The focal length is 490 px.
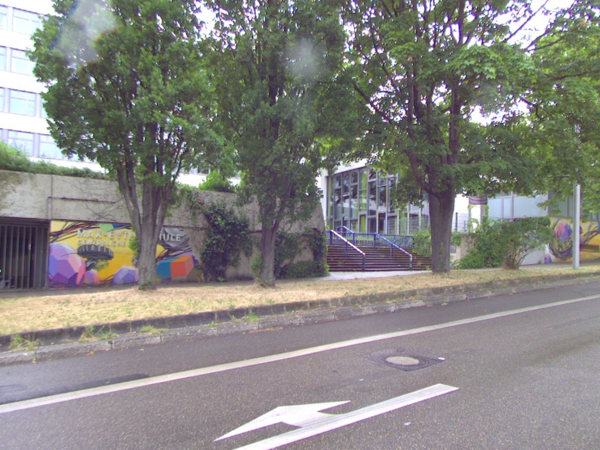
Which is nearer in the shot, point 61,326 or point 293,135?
point 61,326

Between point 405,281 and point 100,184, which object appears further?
point 100,184

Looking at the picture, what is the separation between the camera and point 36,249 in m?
18.0

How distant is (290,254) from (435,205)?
6758 millimetres

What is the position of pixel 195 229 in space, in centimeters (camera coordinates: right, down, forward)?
(-421, 20, 1979)

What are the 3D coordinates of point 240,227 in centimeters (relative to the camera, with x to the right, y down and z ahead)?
(-251, 12, 2079)

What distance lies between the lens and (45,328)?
7135 mm

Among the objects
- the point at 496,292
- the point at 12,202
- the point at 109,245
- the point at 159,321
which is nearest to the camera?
the point at 159,321

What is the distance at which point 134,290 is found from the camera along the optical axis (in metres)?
12.4

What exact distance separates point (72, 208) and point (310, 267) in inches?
409

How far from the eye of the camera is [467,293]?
1340 centimetres

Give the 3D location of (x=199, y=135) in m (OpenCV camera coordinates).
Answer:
(-2.37, -2.04, 11.62)

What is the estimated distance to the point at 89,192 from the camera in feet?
58.3

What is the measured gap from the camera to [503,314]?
10372 mm

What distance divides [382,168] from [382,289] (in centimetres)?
1431

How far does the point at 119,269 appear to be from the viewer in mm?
18047

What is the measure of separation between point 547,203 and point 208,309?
81.8 ft

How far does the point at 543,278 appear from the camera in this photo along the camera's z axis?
17.6 meters

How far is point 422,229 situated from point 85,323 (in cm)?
2843

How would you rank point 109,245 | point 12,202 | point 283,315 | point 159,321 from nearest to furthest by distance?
point 159,321
point 283,315
point 12,202
point 109,245

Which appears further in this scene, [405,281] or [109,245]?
[109,245]

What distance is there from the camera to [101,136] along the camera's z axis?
12247 mm

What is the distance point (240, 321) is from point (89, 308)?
2862 millimetres
